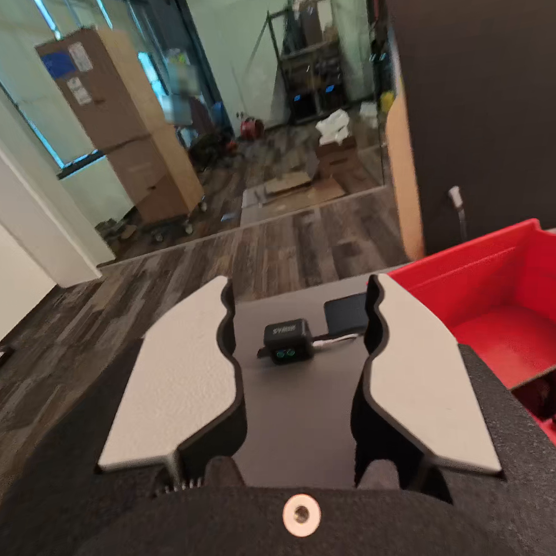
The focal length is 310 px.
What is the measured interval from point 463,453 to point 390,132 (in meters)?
0.414

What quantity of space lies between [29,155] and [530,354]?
11.867 feet

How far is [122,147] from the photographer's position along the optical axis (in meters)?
2.902

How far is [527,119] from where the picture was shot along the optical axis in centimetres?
36.7

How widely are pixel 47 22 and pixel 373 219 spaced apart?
4.786 m

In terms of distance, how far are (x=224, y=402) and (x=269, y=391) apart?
1.471 ft

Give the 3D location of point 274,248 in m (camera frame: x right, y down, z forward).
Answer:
(0.003, -0.220, 2.500)

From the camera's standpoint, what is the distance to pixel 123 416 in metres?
0.070

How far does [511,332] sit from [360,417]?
36.5 centimetres

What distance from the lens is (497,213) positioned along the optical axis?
0.389 metres

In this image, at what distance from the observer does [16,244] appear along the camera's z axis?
9.509 feet

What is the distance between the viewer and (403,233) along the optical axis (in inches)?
16.44

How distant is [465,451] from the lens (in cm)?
5.7

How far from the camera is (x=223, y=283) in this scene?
11.9cm

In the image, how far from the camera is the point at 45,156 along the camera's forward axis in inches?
143.40

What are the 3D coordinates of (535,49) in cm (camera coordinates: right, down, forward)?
(30.9, -27.0, 35.8)

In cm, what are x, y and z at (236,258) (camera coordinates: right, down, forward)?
(-30.9, -14.2, 255.6)
